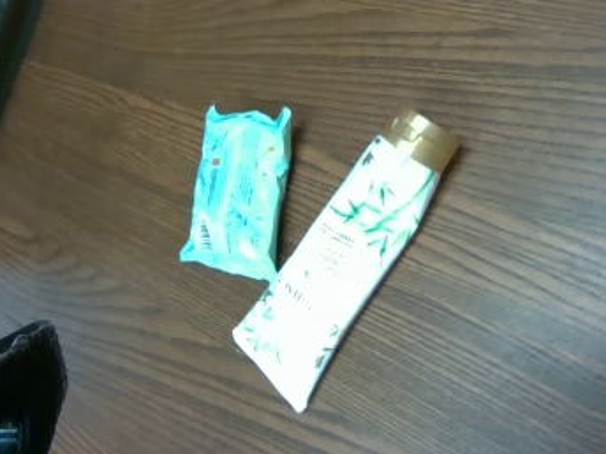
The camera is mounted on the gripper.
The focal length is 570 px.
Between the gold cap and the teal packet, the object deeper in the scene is the teal packet.
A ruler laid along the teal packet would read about 12 centimeters.
